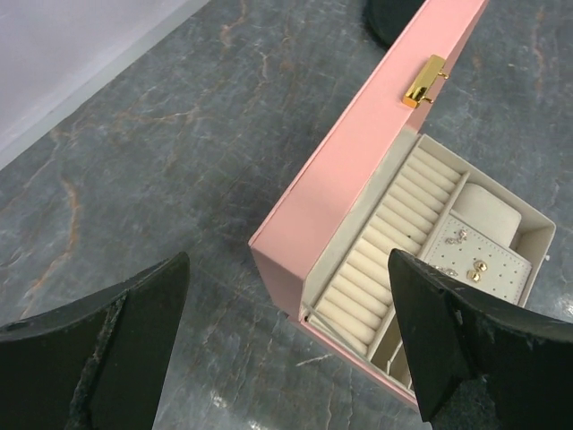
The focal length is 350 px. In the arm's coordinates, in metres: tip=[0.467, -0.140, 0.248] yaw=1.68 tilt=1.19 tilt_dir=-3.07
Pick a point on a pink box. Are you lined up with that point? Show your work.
Pink box: at (354, 190)
Where the gripper would land if lowered vertically: (287, 260)
Error right in the image ≈ 0.028 m
Error up in the image ≈ 0.029 m
Image right, in the arm's axes = (cos(yaw), sin(yaw)) = (cos(1.68), sin(1.68)) = (-0.109, 0.994)
Image up, in the arm's axes = (-sin(yaw), cos(yaw)) = (-0.994, -0.109)
Move = error right × image right + error up × image up = 0.028 × (-0.109, 0.994) + 0.029 × (-0.994, -0.109) = (-0.032, 0.025) m
Target = tip + move = (0.467, -0.140) + (-0.032, 0.025) = (0.435, -0.115) m
Distance to move = √((-0.032)² + 0.025²) = 0.041 m
Lined up (within 0.02 m)? 0.041 ≥ 0.02, so no
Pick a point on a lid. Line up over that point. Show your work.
Lid: at (295, 233)
Where the gripper would land if lowered vertically: (287, 260)
Error right in the image ≈ 0.002 m
Error up in the image ≈ 0.009 m
Image right, in the arm's axes = (cos(yaw), sin(yaw)) = (cos(1.68), sin(1.68)) = (-0.109, 0.994)
Image up, in the arm's axes = (-sin(yaw), cos(yaw)) = (-0.994, -0.109)
Move = error right × image right + error up × image up = 0.002 × (-0.109, 0.994) + 0.009 × (-0.994, -0.109) = (-0.009, 0.001) m
Target = tip + move = (0.467, -0.140) + (-0.009, 0.001) = (0.458, -0.139) m
Distance to move = √((-0.009)² + 0.001²) = 0.009 m
Lined up already (within 0.02 m)? 0.009 < 0.02, so yes
